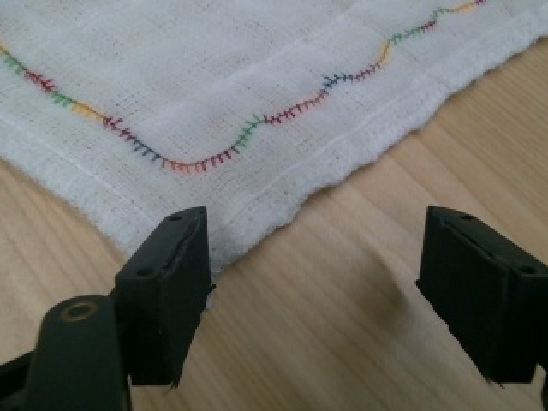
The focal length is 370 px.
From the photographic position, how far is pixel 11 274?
0.104 metres

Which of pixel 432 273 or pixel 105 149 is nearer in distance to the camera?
pixel 432 273

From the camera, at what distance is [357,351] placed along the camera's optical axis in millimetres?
105

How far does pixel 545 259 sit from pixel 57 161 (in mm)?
161

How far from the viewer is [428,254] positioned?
0.290 feet

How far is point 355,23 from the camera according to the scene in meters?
0.149

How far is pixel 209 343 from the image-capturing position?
0.103 meters

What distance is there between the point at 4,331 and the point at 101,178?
4.8 centimetres

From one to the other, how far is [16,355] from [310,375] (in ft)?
0.253

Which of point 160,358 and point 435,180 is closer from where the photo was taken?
point 160,358

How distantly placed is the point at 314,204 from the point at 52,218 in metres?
0.079

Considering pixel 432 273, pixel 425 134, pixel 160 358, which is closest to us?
pixel 160 358

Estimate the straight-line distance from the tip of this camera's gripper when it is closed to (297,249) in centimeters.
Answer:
0.9

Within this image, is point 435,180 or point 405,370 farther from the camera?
point 435,180

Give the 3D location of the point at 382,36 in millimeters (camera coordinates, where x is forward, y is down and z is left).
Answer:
(148, -68, -44)

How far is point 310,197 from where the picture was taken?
121 mm

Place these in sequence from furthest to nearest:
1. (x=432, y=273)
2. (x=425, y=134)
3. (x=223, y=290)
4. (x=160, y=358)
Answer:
(x=425, y=134) > (x=223, y=290) > (x=432, y=273) > (x=160, y=358)

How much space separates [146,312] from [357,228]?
74 mm

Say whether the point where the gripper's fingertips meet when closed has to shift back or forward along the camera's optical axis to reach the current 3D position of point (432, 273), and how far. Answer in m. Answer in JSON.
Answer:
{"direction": "back", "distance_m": 0.025}

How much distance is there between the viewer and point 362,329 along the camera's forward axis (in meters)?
0.108

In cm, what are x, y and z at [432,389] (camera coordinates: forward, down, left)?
(10.4, 5.2, -4.5)

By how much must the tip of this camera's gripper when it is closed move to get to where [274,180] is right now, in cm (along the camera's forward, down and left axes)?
(0.9, -1.5, 1.1)

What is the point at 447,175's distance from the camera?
0.129 meters

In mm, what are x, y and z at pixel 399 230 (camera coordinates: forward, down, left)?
(120, 8, -41)

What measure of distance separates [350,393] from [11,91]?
141 mm

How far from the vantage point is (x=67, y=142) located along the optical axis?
0.390 feet

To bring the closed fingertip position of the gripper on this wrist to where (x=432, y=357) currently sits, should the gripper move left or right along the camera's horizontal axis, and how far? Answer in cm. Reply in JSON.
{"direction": "right", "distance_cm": 3.4}
